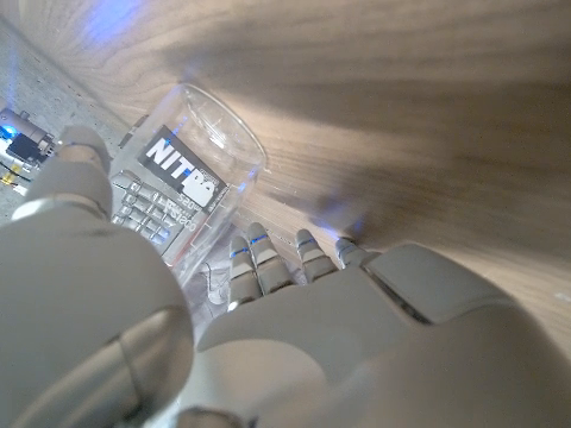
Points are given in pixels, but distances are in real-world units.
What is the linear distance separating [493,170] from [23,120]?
1.605 ft

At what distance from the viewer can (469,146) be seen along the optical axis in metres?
0.067

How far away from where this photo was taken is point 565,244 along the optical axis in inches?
2.92

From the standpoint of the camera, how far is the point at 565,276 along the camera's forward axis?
0.278 feet

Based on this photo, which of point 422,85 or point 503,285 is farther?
point 503,285

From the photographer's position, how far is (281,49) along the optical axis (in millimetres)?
79

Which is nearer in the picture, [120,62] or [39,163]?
[120,62]

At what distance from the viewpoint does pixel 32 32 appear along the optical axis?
0.301m

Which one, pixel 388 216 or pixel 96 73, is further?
pixel 96 73

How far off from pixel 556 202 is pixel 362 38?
58 millimetres

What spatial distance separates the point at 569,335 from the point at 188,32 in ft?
0.626

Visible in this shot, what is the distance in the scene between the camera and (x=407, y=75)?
0.203 ft

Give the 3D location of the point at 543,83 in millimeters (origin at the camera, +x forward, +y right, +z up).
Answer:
(48, 44, 20)

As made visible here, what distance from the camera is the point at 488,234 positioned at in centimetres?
9.1

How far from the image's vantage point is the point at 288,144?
0.129 metres

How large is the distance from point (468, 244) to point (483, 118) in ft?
0.197

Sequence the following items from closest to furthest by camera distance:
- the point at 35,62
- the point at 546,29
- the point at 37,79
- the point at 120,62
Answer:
1. the point at 546,29
2. the point at 120,62
3. the point at 35,62
4. the point at 37,79

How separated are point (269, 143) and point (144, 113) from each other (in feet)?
0.705

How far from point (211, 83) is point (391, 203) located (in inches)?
3.81

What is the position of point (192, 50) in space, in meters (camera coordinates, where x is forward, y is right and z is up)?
(0.112, -0.039, 0.063)

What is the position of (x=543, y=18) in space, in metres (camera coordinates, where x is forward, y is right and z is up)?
(0.041, 0.038, 0.026)

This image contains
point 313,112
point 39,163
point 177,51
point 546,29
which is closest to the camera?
point 546,29

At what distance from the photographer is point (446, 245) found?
115 millimetres
